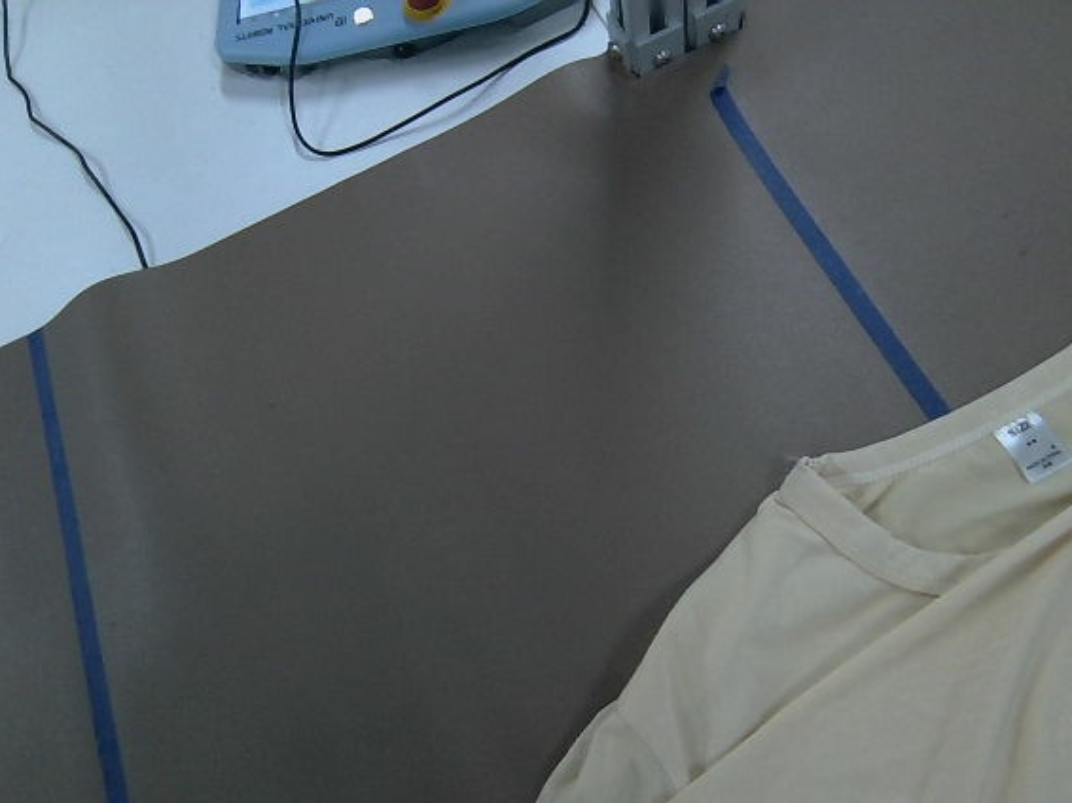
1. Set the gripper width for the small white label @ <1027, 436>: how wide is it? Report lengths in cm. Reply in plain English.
The small white label @ <1027, 436> has a width of 2.1 cm.
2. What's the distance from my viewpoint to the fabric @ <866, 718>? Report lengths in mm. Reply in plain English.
The fabric @ <866, 718> is at a depth of 338 mm.
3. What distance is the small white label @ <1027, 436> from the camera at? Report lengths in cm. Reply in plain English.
The small white label @ <1027, 436> appears at a camera distance of 36.4 cm.
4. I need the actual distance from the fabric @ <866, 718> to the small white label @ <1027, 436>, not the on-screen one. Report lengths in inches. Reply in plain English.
Taking depth into account, the fabric @ <866, 718> and the small white label @ <1027, 436> are 5.4 in apart.
